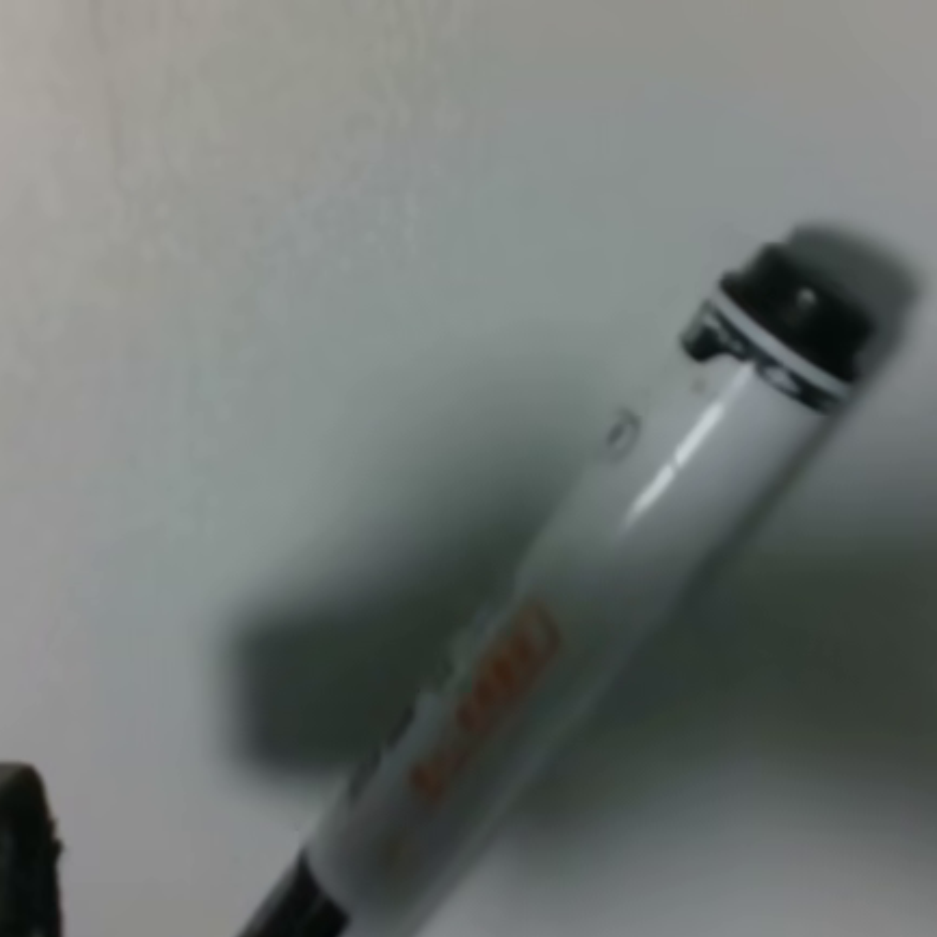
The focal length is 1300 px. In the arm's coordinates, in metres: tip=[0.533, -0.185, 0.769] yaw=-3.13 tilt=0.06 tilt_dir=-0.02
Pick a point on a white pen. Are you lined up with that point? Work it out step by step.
White pen: pixel (691, 464)
Where the gripper would land: (554, 783)
Gap right in the image ≈ 0.011 m
Gap up in the image ≈ 0.035 m
Image right, in the arm's axes = (cos(yaw), sin(yaw)) = (cos(-3.13), sin(-3.13)) = (-1.000, -0.012)
Image up, in the arm's axes = (-sin(yaw), cos(yaw)) = (0.012, -1.000)
Move = gap right × image right + gap up × image up = 0.011 × (-1.000, -0.012) + 0.035 × (0.012, -1.000) = (-0.011, -0.035) m
Goal = tip + move = (0.533, -0.185) + (-0.011, -0.035) = (0.522, -0.220) m
Length of the move = √((-0.011)² + (-0.035)²) = 0.037 m
Lined up (within 0.02 m)? 0.037 ≥ 0.02, so no
